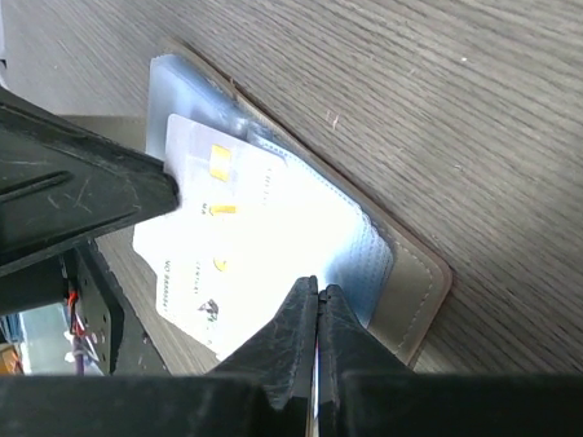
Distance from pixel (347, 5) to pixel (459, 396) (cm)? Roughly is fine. around 12 centimetres
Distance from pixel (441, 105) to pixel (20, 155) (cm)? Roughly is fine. around 14 centimetres
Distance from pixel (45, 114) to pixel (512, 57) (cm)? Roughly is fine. around 16 centimetres
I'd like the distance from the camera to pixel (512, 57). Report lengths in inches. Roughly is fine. around 4 inches
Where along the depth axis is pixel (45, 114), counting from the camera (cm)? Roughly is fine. around 19 centimetres
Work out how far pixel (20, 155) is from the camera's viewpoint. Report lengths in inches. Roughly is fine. around 7 inches
